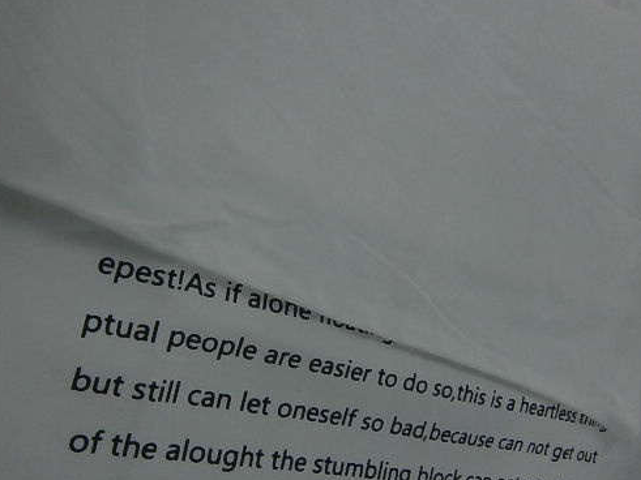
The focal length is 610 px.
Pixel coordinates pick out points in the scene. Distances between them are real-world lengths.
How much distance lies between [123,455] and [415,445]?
0.473 ft

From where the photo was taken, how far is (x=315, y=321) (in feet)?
0.913

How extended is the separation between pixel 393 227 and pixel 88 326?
0.487ft

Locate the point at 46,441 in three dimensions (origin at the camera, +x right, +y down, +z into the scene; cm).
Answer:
(-10.1, 7.4, 22.2)

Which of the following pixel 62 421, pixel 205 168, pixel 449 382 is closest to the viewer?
pixel 62 421

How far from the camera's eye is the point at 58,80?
8.99 inches

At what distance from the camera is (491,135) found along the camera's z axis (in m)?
0.337

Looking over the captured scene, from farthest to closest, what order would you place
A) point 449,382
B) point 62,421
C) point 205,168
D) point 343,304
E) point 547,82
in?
point 547,82, point 449,382, point 343,304, point 205,168, point 62,421

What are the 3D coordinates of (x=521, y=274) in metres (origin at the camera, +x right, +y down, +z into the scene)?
(0.114, 0.020, 0.343)

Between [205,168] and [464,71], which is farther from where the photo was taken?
[464,71]

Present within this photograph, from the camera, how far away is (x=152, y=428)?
241 mm

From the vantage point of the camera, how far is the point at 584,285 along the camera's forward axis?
0.368 meters

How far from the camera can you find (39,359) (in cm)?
22.2

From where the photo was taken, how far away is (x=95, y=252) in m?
0.234

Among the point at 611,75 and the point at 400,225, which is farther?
the point at 611,75

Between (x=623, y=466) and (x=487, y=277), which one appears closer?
(x=487, y=277)

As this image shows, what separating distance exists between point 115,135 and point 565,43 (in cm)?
27.7

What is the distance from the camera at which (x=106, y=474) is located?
0.760 ft

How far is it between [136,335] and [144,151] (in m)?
0.073

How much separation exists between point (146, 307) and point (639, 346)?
31.7 cm

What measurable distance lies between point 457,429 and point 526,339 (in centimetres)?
6.7

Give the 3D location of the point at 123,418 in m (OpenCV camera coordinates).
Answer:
(-0.077, 0.070, 0.236)

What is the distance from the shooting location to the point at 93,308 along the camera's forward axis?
23.2 centimetres
